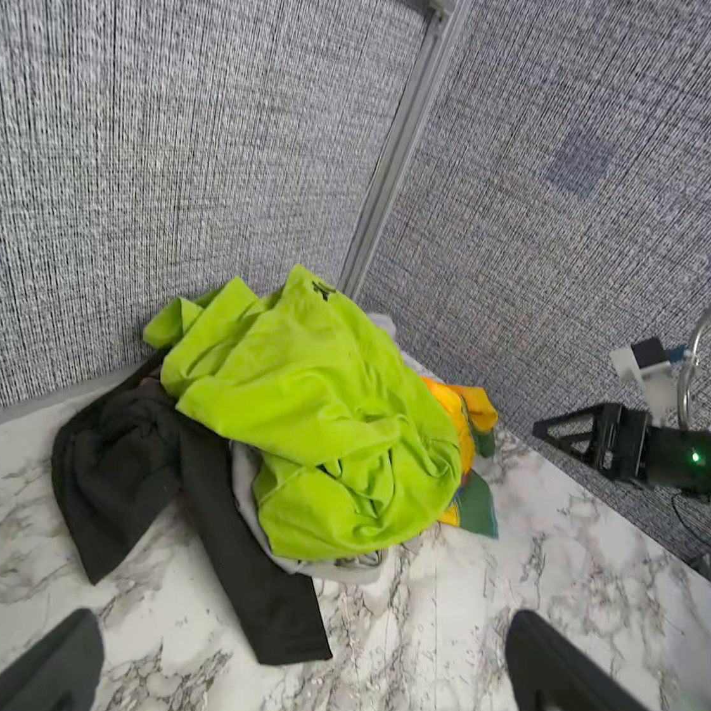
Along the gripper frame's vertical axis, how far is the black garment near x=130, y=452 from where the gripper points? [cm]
Down: 13.6 cm.
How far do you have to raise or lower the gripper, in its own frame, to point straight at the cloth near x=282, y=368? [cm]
Down: 8.4 cm.
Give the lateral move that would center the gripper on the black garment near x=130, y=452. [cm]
Left: 15.1 cm.
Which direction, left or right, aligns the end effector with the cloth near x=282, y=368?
Left.
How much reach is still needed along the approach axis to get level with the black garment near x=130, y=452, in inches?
10.4 in.
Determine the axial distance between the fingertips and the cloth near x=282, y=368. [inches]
12.7 in.
